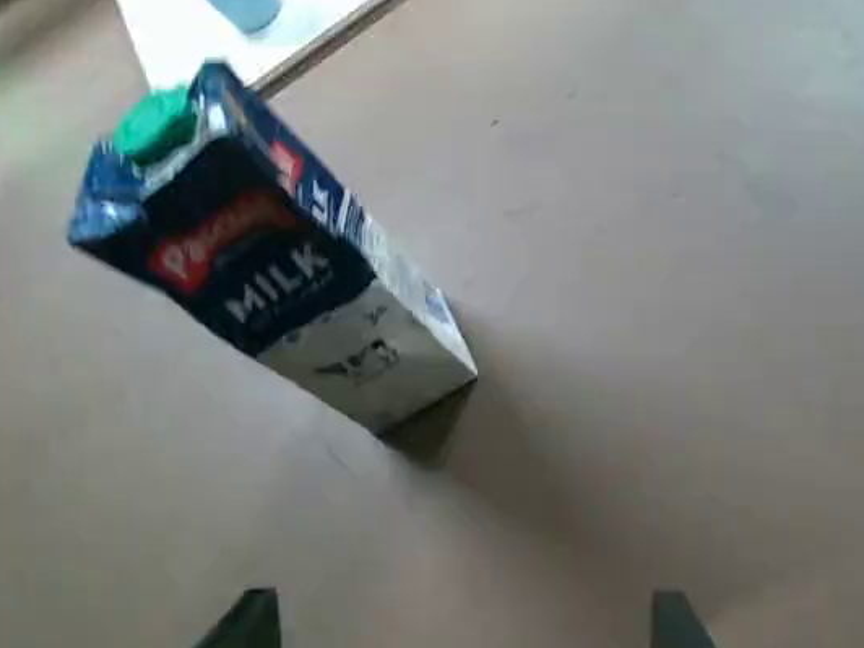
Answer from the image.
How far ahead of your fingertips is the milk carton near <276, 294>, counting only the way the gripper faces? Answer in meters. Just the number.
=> 0.110
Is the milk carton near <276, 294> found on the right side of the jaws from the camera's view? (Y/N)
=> N
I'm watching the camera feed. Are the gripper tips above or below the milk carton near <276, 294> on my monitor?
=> below
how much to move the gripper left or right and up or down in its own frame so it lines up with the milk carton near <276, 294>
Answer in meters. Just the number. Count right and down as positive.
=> -0.085, -0.076
